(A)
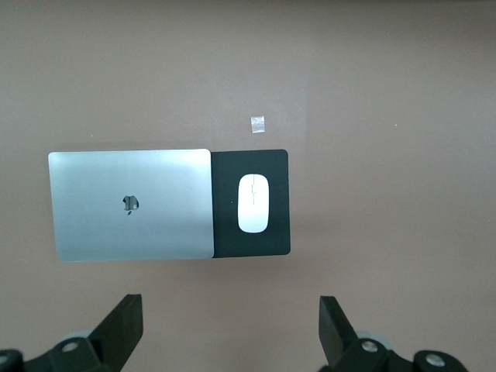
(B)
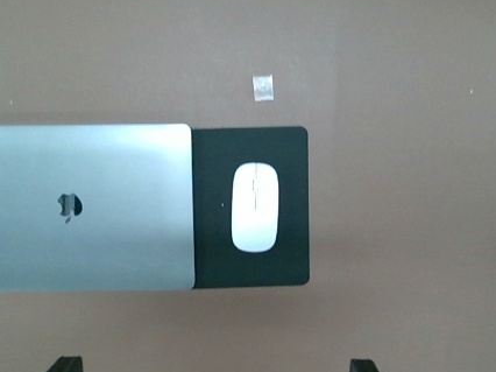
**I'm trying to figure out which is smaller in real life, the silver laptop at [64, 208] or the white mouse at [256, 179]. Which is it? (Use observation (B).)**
the white mouse

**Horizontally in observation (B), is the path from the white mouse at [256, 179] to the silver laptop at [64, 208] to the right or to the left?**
left

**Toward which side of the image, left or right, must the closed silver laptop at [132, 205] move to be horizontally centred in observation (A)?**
right

